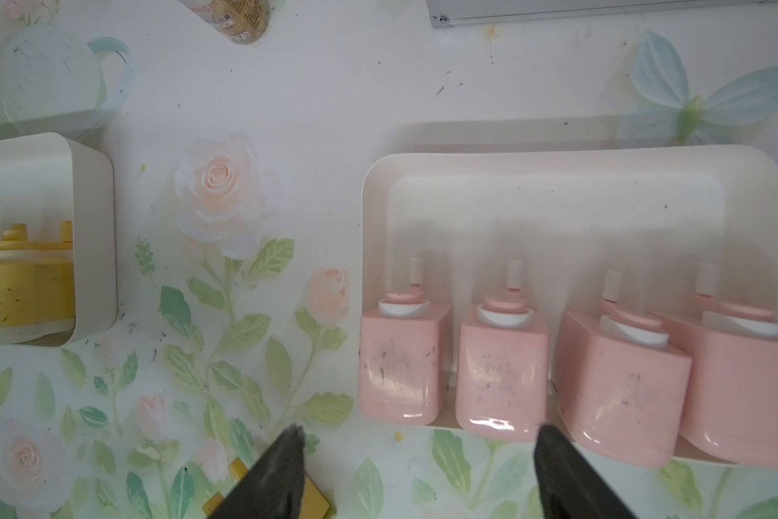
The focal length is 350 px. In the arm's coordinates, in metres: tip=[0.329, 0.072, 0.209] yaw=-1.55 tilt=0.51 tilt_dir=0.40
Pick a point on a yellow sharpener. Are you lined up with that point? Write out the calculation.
Yellow sharpener: pixel (318, 513)
Where the gripper would land: (463, 331)
Gap right in the picture: about -0.127 m
Gap up in the picture: about -0.164 m
Picture right, in the arm's axes = (cos(yaw), sin(yaw)) = (cos(-1.55), sin(-1.55)) = (0.021, -1.000)
Picture up, in the arm's axes = (-sin(yaw), cos(yaw)) = (1.000, 0.021)
Move = gap right * picture right + gap up * picture up = -0.127 * (0.021, -1.000) + (-0.164) * (1.000, 0.021) = (-0.167, 0.124) m
Goal = tip + move = (0.329, 0.072) + (-0.167, 0.124) = (0.162, 0.196) m
Distance to move = sqrt((-0.167)^2 + 0.124^2) = 0.208 m
Lined up (within 0.02 m)? 0.208 >= 0.02, so no
